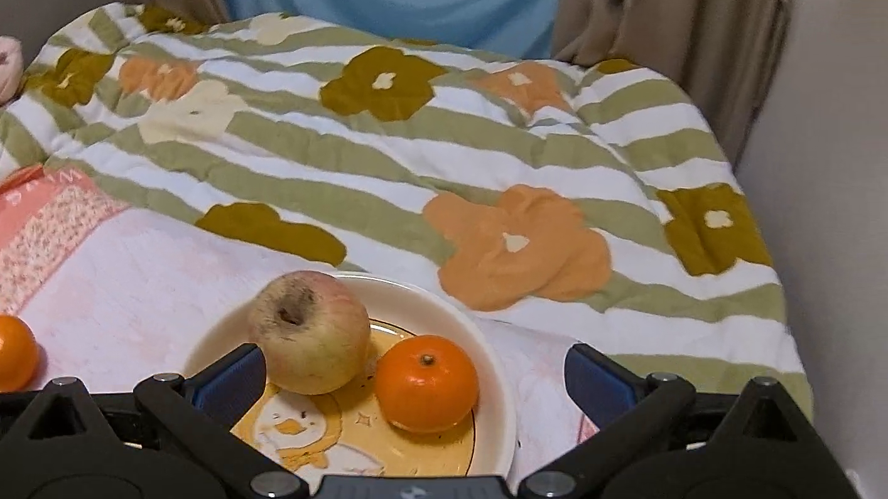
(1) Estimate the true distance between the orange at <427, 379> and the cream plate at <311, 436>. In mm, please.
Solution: Around 80 millimetres.
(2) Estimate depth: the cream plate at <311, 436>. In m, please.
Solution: Roughly 0.254 metres.
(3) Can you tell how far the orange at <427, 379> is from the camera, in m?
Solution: Looks like 0.241 metres.
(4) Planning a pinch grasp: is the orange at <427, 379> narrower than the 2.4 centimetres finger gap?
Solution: no
